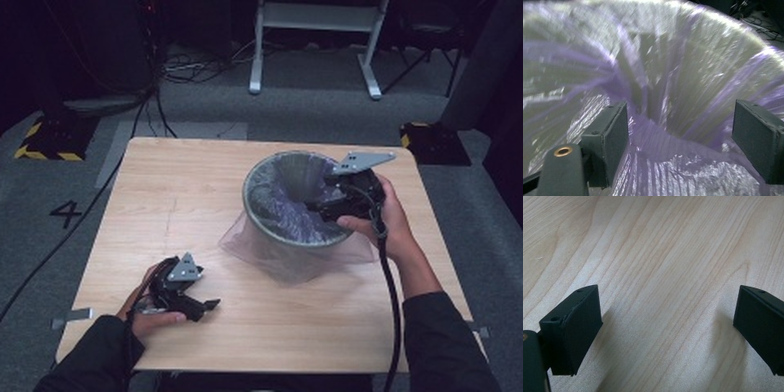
Tell me if the spot at pixel x=728, y=14 is nearer to the camera than 0.9 meters.
Answer: no
Tell me if the spot at pixel x=749, y=22 is nearer to the camera than 1 meter.
Answer: no
Tell me if the spot at pixel x=761, y=21 is nearer to the camera than 3.5 meters.
Answer: yes
Tell me if the spot at pixel x=754, y=14 is nearer to the camera than 0.84 meters.
Answer: no
Tell me if the spot at pixel x=723, y=10 is nearer to the camera than 2 meters.
Answer: yes
Tell me if the spot at pixel x=782, y=39 is nearer to the camera than 3 meters.
Answer: yes
Between the spot at pixel x=728, y=14 and the spot at pixel x=749, y=22, how far is it?
Answer: A straight line from the spot at pixel x=749, y=22 to the spot at pixel x=728, y=14 would be 0.32 meters long.
